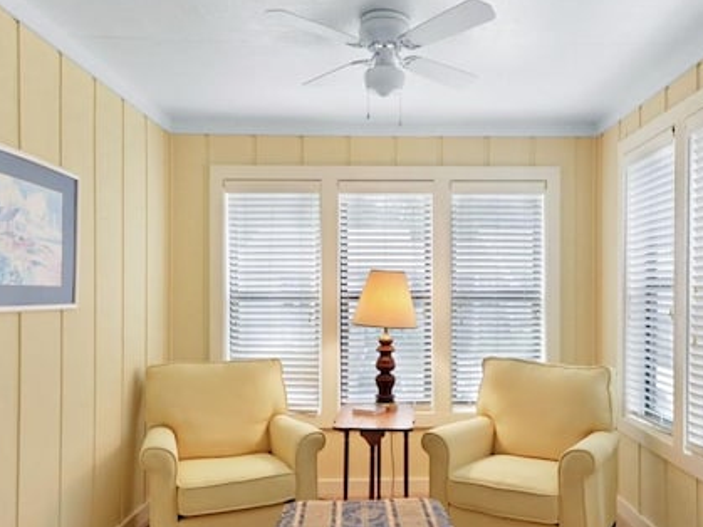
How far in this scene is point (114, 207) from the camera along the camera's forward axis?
11.0 feet

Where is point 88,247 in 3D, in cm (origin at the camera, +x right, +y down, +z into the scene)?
(-127, -8, 305)

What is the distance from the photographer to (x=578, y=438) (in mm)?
3291

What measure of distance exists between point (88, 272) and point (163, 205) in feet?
3.84

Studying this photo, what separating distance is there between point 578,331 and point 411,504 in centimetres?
222

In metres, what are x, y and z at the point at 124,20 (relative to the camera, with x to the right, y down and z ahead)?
(-0.95, -1.02, 2.64)

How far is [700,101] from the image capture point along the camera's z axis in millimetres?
2743

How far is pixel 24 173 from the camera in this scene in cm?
244

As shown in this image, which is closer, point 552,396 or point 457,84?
point 457,84

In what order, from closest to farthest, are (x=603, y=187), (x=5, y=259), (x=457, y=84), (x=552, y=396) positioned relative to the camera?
(x=5, y=259) → (x=457, y=84) → (x=552, y=396) → (x=603, y=187)

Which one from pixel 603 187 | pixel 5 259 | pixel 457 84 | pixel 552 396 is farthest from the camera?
pixel 603 187

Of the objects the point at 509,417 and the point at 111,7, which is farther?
the point at 509,417

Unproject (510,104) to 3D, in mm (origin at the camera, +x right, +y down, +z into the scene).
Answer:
(982, -975, 3761)

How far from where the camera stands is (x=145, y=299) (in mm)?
3810

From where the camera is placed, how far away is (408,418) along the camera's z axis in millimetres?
3422

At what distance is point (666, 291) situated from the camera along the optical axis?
3154 mm

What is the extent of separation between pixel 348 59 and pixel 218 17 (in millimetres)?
704

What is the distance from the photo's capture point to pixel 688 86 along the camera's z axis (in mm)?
2891

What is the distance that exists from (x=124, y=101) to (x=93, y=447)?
184 centimetres

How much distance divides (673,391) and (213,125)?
322 cm

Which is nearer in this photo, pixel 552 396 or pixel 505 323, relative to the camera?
pixel 552 396

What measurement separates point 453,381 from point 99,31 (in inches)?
116

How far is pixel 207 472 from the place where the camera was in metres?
3.15
